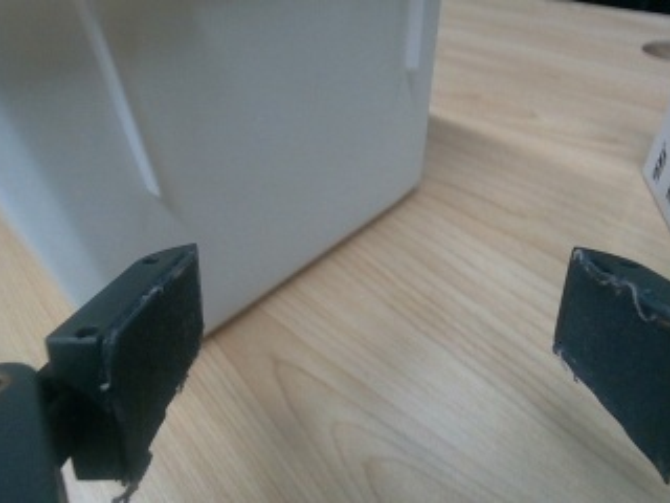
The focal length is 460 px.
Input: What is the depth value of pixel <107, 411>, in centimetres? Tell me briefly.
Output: The distance between the lens and pixel <107, 411> is 6.4 centimetres.
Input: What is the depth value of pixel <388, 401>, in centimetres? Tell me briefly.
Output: The distance between the lens and pixel <388, 401> is 14.3 centimetres.
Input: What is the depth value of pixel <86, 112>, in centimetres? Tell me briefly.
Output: The distance between the lens and pixel <86, 112> is 9.7 centimetres.
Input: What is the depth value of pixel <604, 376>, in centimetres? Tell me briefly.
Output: The distance between the lens and pixel <604, 376> is 8.2 centimetres.
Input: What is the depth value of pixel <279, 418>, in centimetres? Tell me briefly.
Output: The distance between the lens and pixel <279, 418> is 14.1 centimetres.
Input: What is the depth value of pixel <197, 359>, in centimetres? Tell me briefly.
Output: The distance between the lens and pixel <197, 359> is 15.9 centimetres.
